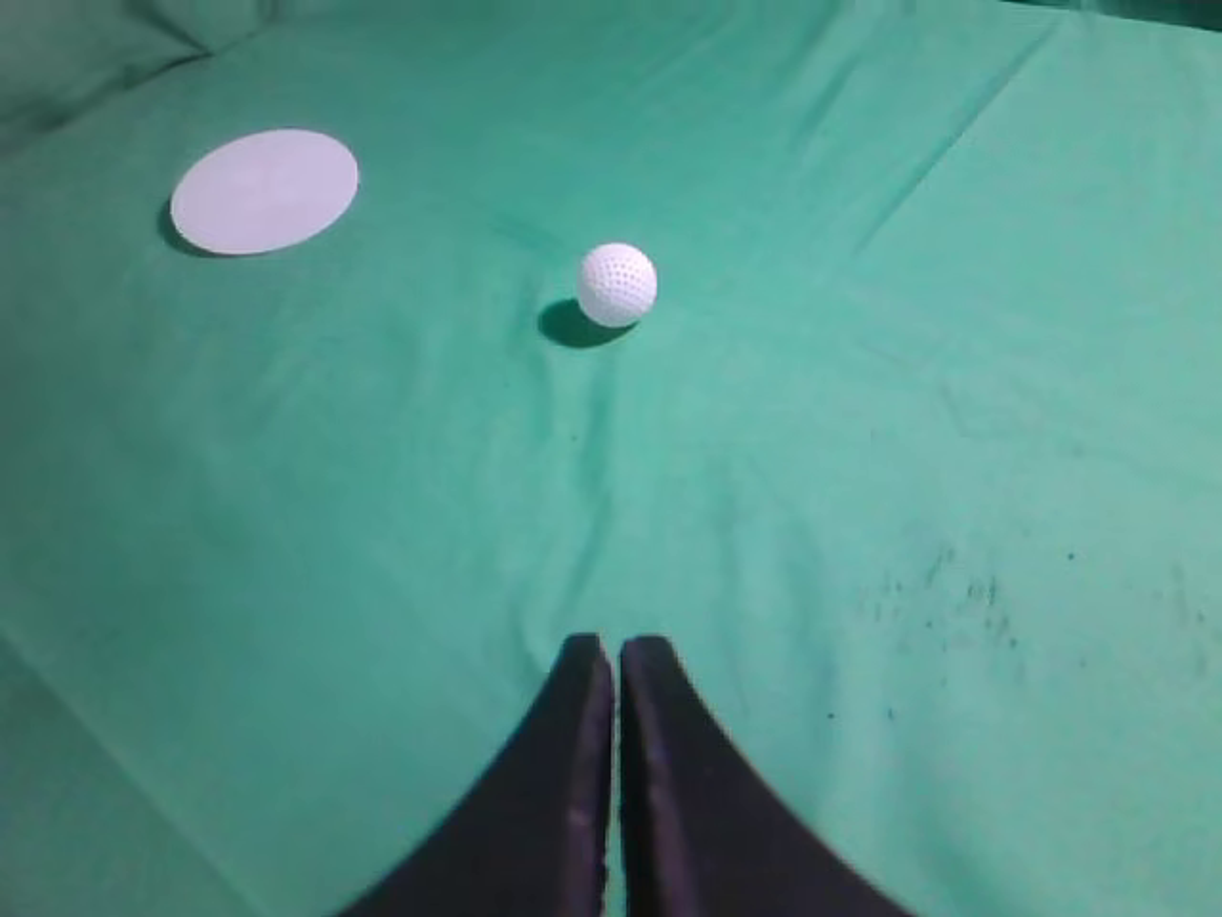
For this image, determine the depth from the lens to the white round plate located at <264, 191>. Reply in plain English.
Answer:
The white round plate located at <264, 191> has a depth from the camera of 618 mm.
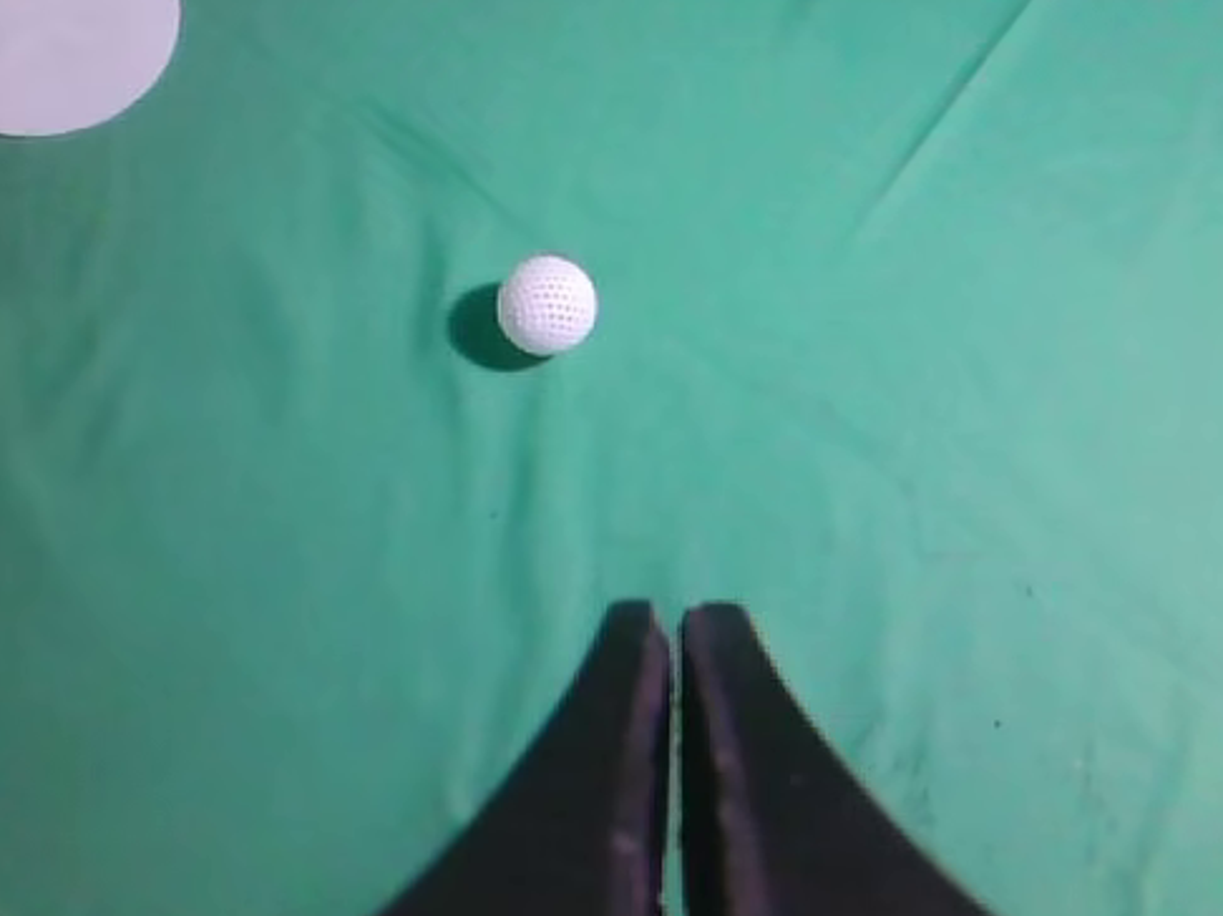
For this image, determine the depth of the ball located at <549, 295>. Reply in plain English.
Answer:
The ball located at <549, 295> has a depth from the camera of 488 mm.
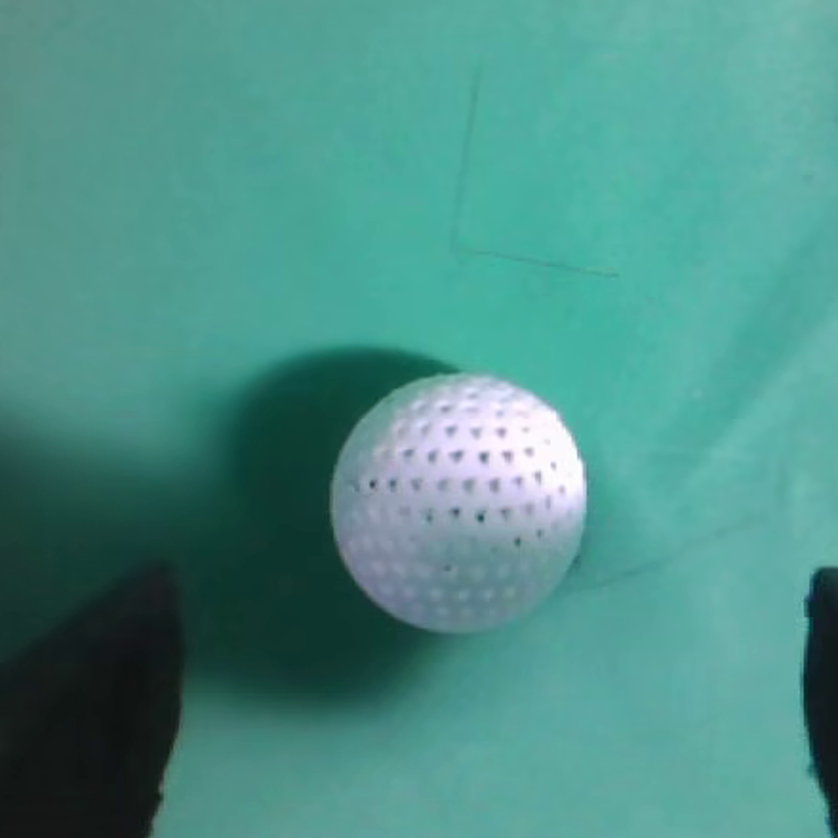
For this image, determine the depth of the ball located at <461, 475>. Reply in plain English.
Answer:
The ball located at <461, 475> has a depth from the camera of 132 mm.
